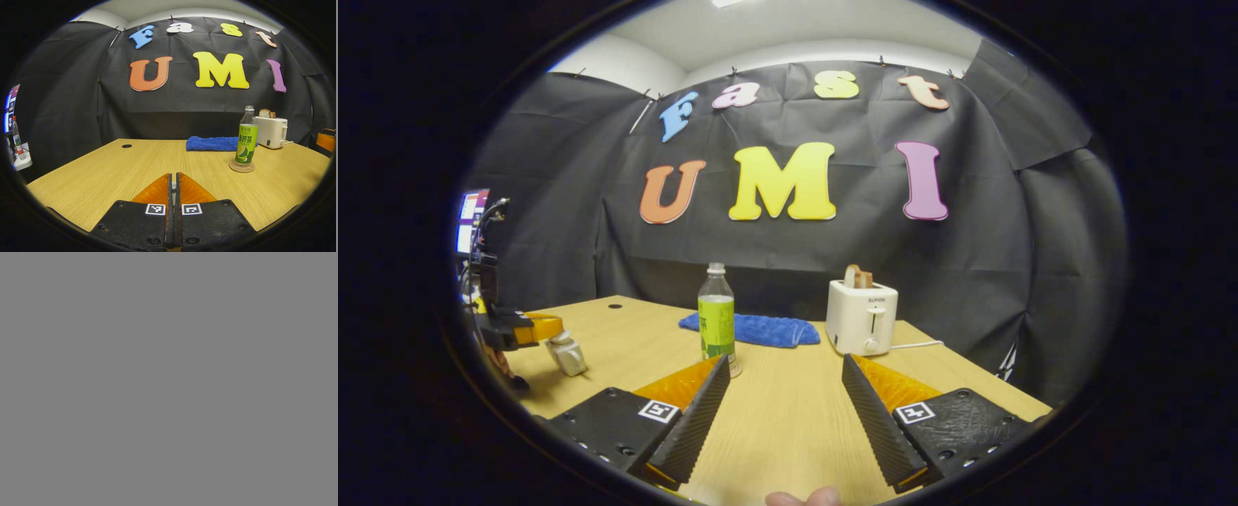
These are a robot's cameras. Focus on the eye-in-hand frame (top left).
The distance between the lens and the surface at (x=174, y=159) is 14.9 inches.
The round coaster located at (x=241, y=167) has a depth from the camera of 9.9 inches.
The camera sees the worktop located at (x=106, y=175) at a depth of 10.0 inches.
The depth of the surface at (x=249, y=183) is 6.9 inches.
